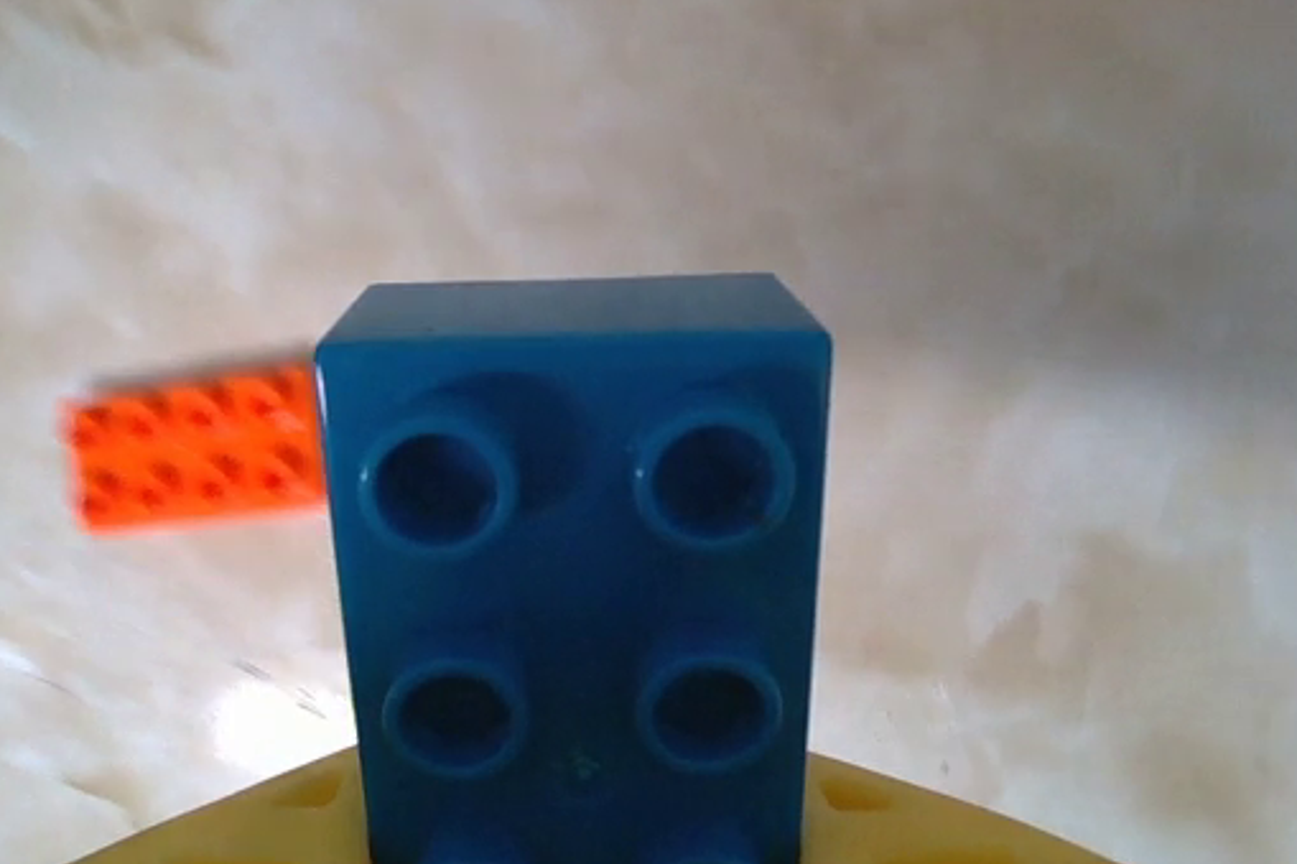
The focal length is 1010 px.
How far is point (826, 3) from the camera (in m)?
0.20
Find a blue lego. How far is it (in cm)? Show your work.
Location: (574, 465)
Opposite edges: (347, 649), (811, 649)
Span in the image = 811 - 347 = 464 px
Physical span ≈ 3.1 cm
Depth = focal length × physical span / span in the image = 1010 × 3.1 / 464 = 6.7 cm
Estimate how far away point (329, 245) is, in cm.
22.7
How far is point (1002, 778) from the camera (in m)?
0.20
